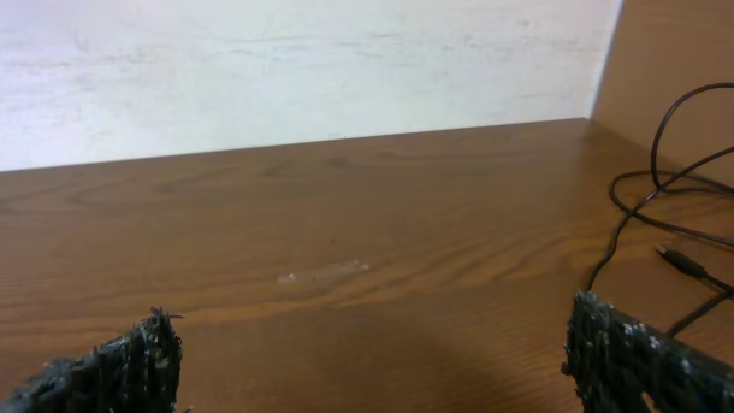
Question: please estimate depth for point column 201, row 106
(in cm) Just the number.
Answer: 55

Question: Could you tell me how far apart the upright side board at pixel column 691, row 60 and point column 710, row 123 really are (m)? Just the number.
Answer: 0.09

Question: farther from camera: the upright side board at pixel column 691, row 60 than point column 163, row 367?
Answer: yes

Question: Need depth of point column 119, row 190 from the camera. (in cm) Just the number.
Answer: 49

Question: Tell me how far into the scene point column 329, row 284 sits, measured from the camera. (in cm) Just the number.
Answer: 35

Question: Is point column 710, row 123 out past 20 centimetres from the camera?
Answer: yes

